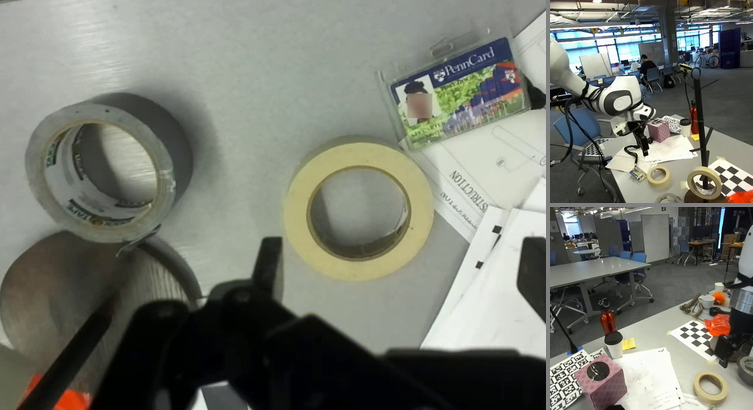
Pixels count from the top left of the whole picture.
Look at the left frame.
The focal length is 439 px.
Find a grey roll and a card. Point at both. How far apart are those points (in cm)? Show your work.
Grey roll: pixel (172, 146), depth ≈ 31.1 cm
Card: pixel (456, 92), depth ≈ 32.1 cm
Offset across the image ≈ 20.8 cm
Depth offset = 32.1 − 31.1 = 1.0 cm
Distance = √(offset across the image² + depth offset²) = √(20.8² + 1.0²) = 20.8 cm
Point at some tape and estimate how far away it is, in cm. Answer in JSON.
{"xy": [360, 268], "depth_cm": 36.4}
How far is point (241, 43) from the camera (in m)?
0.318
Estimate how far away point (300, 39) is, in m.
0.317
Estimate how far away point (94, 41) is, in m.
0.318
